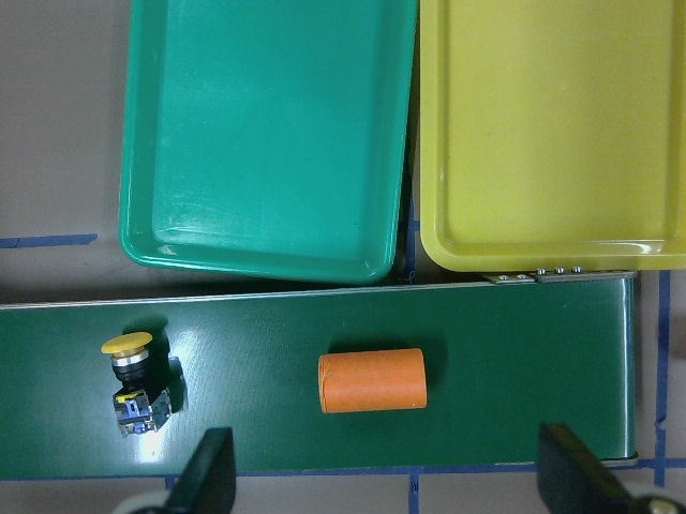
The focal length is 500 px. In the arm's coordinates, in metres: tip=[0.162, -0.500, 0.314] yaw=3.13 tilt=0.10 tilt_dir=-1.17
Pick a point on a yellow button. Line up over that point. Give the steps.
Yellow button: pixel (130, 342)
Spot straight below the gripper: (373, 321)
Offset right in the image: about -0.195 m
Offset up in the image: about -0.010 m
Image right, in the arm's axes = (cos(yaw), sin(yaw)) = (cos(3.13), sin(3.13)) = (-1.000, 0.012)
Image up, in the arm's axes = (-sin(yaw), cos(yaw)) = (-0.012, -1.000)
Move = offset right * image right + offset up * image up = -0.195 * (-1.000, 0.012) + (-0.010) * (-0.012, -1.000) = (0.195, 0.008) m
Goal = tip + move = (0.162, -0.500) + (0.195, 0.008) = (0.357, -0.492) m
Length of the move = sqrt(0.195^2 + 0.008^2) = 0.195 m
Lined up before the move (within 0.02 m)? 0.195 >= 0.02, so no
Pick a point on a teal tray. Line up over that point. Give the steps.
Teal tray: pixel (265, 120)
Spot straight below the gripper: (373, 321)
Offset right in the image: about -0.096 m
Offset up in the image: about 0.181 m
Image right, in the arm's axes = (cos(yaw), sin(yaw)) = (cos(3.13), sin(3.13)) = (-1.000, 0.012)
Image up, in the arm's axes = (-sin(yaw), cos(yaw)) = (-0.012, -1.000)
Move = offset right * image right + offset up * image up = -0.096 * (-1.000, 0.012) + 0.181 * (-0.012, -1.000) = (0.094, -0.182) m
Goal = tip + move = (0.162, -0.500) + (0.094, -0.182) = (0.256, -0.682) m
Length of the move = sqrt(0.094^2 + (-0.182)^2) = 0.205 m
Lined up before the move (within 0.02 m)? 0.205 >= 0.02, so no
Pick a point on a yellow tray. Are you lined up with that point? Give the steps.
Yellow tray: pixel (553, 141)
Spot straight below the gripper: (373, 321)
Offset right in the image: about 0.167 m
Offset up in the image: about 0.153 m
Image right, in the arm's axes = (cos(yaw), sin(yaw)) = (cos(3.13), sin(3.13)) = (-1.000, 0.012)
Image up, in the arm's axes = (-sin(yaw), cos(yaw)) = (-0.012, -1.000)
Move = offset right * image right + offset up * image up = 0.167 * (-1.000, 0.012) + 0.153 * (-0.012, -1.000) = (-0.169, -0.151) m
Goal = tip + move = (0.162, -0.500) + (-0.169, -0.151) = (-0.007, -0.651) m
Length of the move = sqrt((-0.169)^2 + (-0.151)^2) = 0.227 m
Lined up (within 0.02 m)? 0.227 >= 0.02, so no
